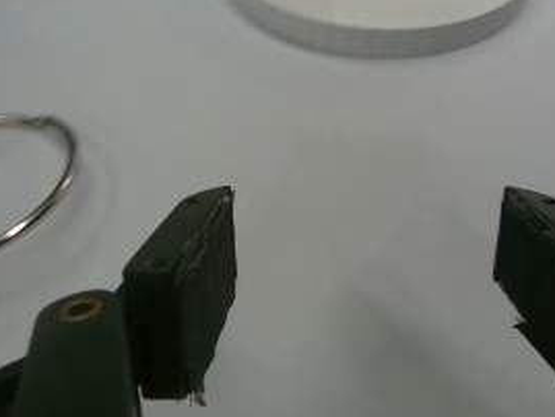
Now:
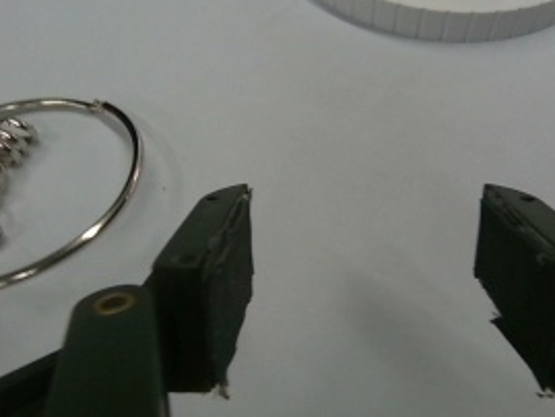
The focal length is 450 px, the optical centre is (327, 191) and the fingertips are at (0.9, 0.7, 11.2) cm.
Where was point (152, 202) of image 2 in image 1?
[87, 208]
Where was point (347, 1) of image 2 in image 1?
[286, 24]
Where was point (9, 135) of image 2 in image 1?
out of view
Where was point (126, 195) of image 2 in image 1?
[54, 199]
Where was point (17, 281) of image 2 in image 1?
out of view
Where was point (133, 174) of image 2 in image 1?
[64, 180]
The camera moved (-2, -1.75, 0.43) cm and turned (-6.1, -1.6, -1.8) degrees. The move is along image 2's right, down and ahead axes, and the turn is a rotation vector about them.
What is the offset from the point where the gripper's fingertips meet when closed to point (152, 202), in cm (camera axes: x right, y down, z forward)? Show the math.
Match in image 1: (87, 208)
Lens distortion: small
Corrected for the turn = (87, 208) rotated by (6.1, 1.6, 1.8) degrees = (103, 153)
Disparity in x = 103 − 152 = -49 px
Pixels from centre = 103 − 327 = -224 px
Depth = (focal length × move right − pixels from centre × move ahead) / disparity = (450 × (-2) − (-224) × 0.43) / (-49) = (-900 − (-96.32)) / (-49) = -803.68 / (-49) = 16.4 cm
Right of the camera = (x − centre x) × depth / focal length = (152 − 327) × 16.4 / 450 = -6.4 cm
Down from the camera = (y − centre y) × depth / focal length = (202 − 191) × 16.4 / 450 = 0.4 cm
Offset = (right, down, depth) − fingertips = (-6.4, 0.4, 16.4) − (0.9, 0.7, 11.2) = (-7.3, -0.3, 5.2) cm
Between the fingers? no
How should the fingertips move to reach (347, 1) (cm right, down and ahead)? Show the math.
Match in image 1: (286, 24)
Lens distortion: small
Corrected for the turn = (286, 24) rotated by (6.1, 1.6, 1.8) degrees = (303, -34)
Disparity in x = 303 − 347 = -44 px
Pixels from centre = 303 − 327 = -24 px
Depth = (focal length × move right − pixels from centre × move ahead) / disparity = (450 × (-2) − (-24) × 0.43) / (-44) = (-900 − (-10.32)) / (-44) = -889.68 / (-44) = 20.2 cm
Right of the camera = (x − centre x) × depth / focal length = (347 − 327) × 20.2 / 450 = 0.9 cm
Down from the camera = (y − centre y) × depth / focal length = (1 − 191) × 20.2 / 450 = -8.5 cm
Offset = (right, down, depth) − fingertips = (0.9, -8.5, 20.2) − (0.9, 0.7, 11.2) = (0.0, -9.2, 9.0) cm
Between the fingers? no
